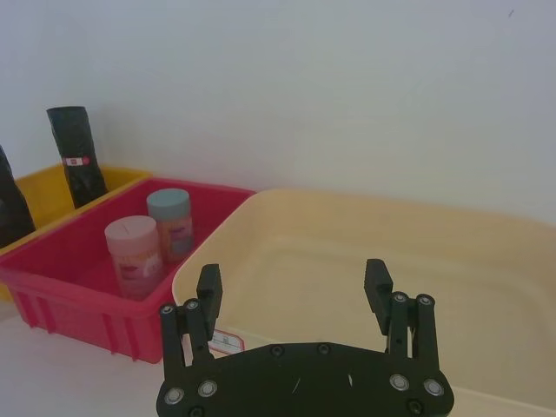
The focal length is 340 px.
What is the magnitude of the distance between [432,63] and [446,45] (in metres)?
0.02

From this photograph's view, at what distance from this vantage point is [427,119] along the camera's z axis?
369 millimetres

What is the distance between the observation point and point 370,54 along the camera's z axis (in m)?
0.36

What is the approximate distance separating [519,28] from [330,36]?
174 mm

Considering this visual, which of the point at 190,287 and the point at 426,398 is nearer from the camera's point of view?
the point at 426,398

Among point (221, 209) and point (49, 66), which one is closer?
point (221, 209)

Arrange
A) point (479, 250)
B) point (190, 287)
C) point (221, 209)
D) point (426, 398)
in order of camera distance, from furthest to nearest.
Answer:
point (221, 209) → point (479, 250) → point (190, 287) → point (426, 398)

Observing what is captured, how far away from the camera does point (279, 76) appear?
1.341ft

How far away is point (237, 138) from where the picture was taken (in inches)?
18.11

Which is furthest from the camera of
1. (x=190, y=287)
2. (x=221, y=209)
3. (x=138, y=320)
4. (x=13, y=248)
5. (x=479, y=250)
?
(x=221, y=209)

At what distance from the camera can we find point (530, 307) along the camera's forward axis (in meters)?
0.34

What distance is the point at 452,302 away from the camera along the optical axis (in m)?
0.35

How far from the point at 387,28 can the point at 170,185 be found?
33.3 cm

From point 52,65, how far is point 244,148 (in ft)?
1.07

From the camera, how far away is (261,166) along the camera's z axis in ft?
1.52

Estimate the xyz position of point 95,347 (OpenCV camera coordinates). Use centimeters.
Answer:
(-16.9, 12.7, 31.0)

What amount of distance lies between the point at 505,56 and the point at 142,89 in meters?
0.43

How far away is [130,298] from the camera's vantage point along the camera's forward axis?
353 millimetres

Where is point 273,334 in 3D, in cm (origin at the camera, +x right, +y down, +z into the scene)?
(-0.6, 12.2, 33.0)

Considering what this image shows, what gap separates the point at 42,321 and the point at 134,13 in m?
0.38

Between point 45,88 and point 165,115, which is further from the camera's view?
point 45,88

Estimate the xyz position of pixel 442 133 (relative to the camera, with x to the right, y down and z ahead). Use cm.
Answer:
(17.7, -8.2, 36.9)

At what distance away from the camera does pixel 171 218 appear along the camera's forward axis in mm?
394
